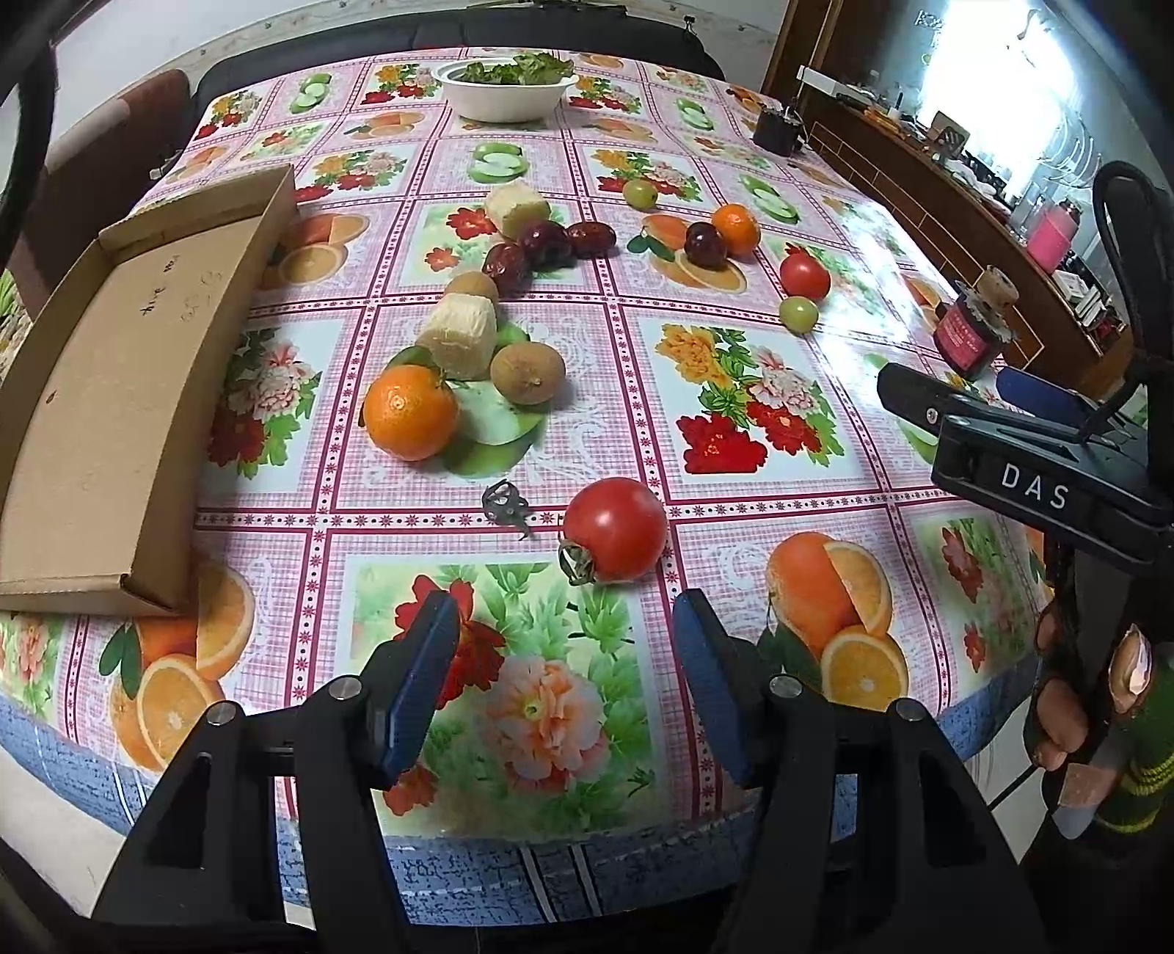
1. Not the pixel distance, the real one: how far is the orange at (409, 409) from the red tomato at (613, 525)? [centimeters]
7.4 cm
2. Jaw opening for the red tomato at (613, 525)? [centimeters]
3.2 cm
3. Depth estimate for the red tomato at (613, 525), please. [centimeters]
12.9 cm
